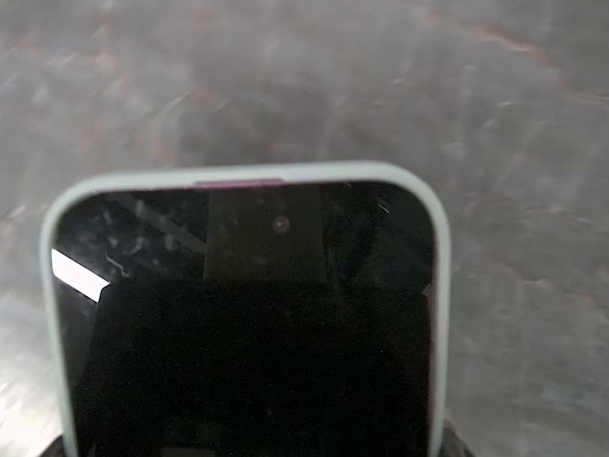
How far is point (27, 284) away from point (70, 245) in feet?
0.17

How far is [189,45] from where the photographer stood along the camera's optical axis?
11.6 cm

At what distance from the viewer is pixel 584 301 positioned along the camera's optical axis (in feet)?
0.45

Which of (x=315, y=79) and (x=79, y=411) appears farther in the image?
(x=315, y=79)

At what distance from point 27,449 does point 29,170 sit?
0.241 ft

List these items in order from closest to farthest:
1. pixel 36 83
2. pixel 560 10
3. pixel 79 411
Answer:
pixel 79 411
pixel 36 83
pixel 560 10

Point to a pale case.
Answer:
(146, 181)

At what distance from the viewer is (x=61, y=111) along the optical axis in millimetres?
111

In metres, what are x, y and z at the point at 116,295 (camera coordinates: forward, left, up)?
(0.077, 0.035, -0.011)

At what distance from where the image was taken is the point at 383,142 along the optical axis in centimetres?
12.6

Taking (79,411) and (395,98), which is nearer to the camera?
(79,411)

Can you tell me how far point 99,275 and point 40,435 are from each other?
7.1 cm

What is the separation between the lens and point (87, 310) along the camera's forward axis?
0.08 metres

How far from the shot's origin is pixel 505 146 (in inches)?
5.20

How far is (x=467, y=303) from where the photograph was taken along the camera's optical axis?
133 mm

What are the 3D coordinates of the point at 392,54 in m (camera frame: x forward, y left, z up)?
(0.125, -0.024, 0.046)

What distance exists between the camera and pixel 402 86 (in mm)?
126

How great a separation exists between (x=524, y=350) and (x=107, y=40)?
0.14 m
